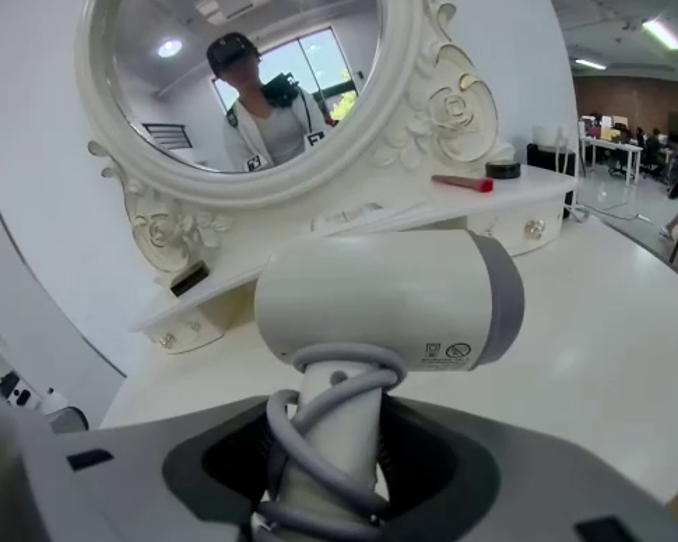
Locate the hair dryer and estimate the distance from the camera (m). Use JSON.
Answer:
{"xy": [376, 301], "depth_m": 0.078}

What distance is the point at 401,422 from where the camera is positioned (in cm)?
6.5

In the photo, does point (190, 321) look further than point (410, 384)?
Yes

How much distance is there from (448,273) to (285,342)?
0.245 feet

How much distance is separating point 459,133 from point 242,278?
35.9 centimetres

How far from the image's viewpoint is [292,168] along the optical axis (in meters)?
0.280

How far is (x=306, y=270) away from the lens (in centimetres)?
9.0

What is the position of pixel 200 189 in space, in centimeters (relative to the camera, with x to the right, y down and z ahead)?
(-20.8, -12.9, 27.9)

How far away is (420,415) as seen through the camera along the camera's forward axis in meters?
0.063

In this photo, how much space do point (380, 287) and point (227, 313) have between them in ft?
1.082

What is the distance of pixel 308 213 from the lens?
32.2 centimetres

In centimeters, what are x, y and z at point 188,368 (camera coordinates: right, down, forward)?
(-24.2, 15.1, 27.0)

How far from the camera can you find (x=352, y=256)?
8.8 centimetres

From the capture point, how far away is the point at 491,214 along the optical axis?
214mm

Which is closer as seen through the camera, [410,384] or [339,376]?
[339,376]

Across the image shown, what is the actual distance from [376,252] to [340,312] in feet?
0.094

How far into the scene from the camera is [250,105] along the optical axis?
267 mm

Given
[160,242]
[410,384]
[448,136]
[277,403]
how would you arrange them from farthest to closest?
[160,242], [448,136], [410,384], [277,403]
